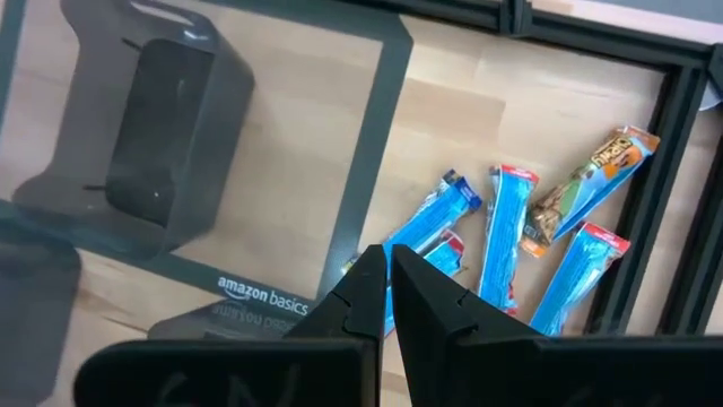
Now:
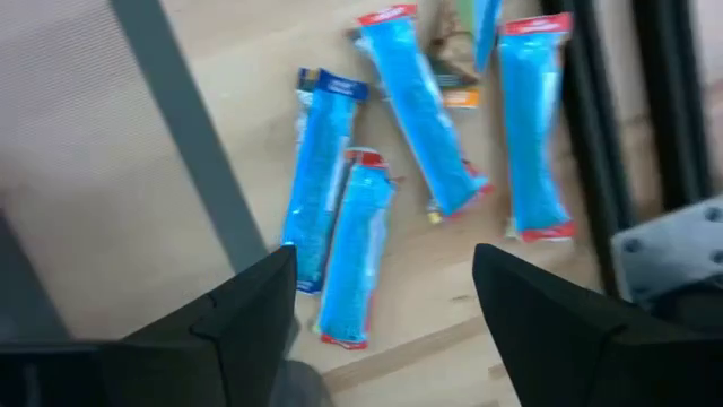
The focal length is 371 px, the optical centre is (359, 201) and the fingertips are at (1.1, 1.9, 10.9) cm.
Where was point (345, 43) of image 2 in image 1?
[485, 171]
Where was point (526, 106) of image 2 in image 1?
[570, 279]
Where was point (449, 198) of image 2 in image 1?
[487, 299]
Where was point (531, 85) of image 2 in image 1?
[580, 269]
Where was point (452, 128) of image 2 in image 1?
[516, 259]
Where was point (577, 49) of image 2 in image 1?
[623, 267]
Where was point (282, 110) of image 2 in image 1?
[425, 182]
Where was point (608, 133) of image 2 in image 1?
[613, 334]
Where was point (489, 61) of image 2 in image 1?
[564, 238]
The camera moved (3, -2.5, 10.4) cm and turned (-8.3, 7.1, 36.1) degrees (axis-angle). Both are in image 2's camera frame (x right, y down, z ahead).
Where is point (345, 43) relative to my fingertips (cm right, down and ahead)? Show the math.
In image 1: (485, 171)
Lens distortion: small
With the camera's turn undone = (485, 171) rotated by (8.3, -7.1, -36.1) degrees = (384, 65)
Disparity in x = 384 - 345 = 39 px
Pixels from centre = 384 - 359 = 25 px
Depth = (focal length * move right - pixels from centre * move ahead) / disparity = (371 * 3 - 25 * 10.4) / 39 = (1113 - 260) / 39 = 853 / 39 = 21.9 cm
Right of the camera = (x - centre x) * depth / focal length = (345 - 359) * 21.9 / 371 = -0.8 cm
Down from the camera = (y - centre y) * depth / focal length = (43 - 201) * 21.9 / 371 = -9.3 cm
Offset = (right, down, depth) - fingertips = (-0.8, -9.3, 21.9) - (1.1, 1.9, 10.9) = (-1.9, -11.2, 11.0) cm
Between the fingers? no
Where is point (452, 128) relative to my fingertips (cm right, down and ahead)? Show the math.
In image 1: (516, 259)
Lens distortion: small
With the camera's turn undone = (516, 259) rotated by (8.3, -7.1, -36.1) degrees = (455, 121)
Disparity in y = 121 - 128 = -7 px, too small to triangulate
Estimated depth ~ 21.0 cm
Right of the camera = (x - centre x) * depth / focal length = (452 - 359) * 21.0 / 371 = 5.3 cm
Down from the camera = (y - centre y) * depth / focal length = (128 - 201) * 21.0 / 371 = -4.1 cm
Offset = (right, down, depth) - fingertips = (5.3, -4.1, 21.0) - (1.1, 1.9, 10.9) = (4.2, -6.0, 10.1) cm
Between the fingers? no
